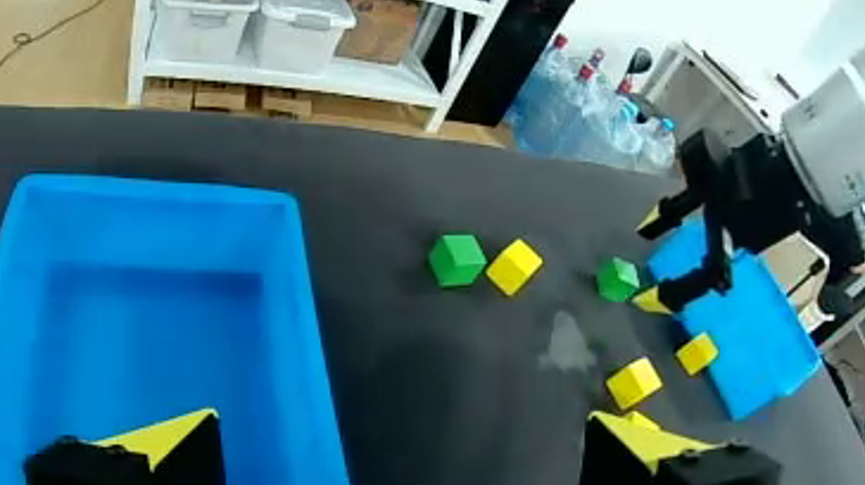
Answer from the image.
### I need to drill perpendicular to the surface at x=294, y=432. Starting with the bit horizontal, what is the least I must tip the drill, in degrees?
about 6°

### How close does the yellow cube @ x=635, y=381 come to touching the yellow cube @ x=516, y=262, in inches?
about 4.3 inches

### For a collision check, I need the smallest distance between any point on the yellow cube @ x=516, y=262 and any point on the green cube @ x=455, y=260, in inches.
about 0.9 inches

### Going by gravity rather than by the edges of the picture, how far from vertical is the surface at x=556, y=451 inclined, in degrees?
about 90°

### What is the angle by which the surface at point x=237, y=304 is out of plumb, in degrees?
about 89°

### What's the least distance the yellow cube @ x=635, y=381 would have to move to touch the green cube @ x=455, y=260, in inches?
about 5.6 inches

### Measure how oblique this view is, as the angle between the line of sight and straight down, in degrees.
about 49°

